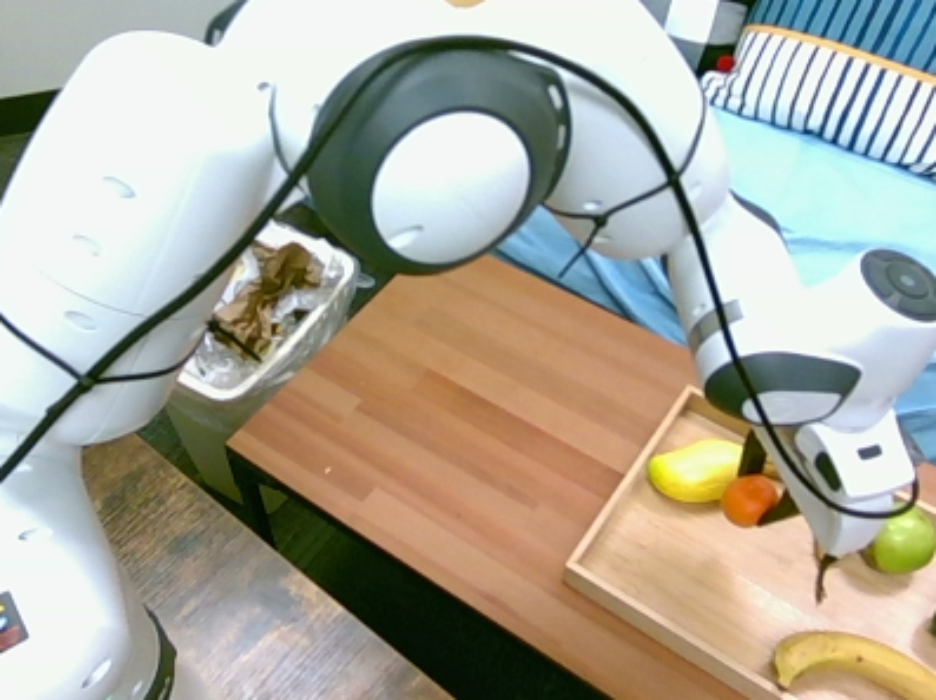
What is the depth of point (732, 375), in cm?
70.1
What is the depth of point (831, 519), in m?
0.81
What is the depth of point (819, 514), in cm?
82.7
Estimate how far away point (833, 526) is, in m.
0.81
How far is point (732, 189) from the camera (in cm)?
54.8
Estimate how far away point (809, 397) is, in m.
0.70
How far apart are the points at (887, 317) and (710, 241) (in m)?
0.20
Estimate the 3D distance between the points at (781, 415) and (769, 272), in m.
0.11
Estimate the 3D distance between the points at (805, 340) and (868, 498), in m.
0.18
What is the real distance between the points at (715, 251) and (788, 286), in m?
0.06
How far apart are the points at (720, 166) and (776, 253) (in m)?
0.25
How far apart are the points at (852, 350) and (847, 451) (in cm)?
11.9
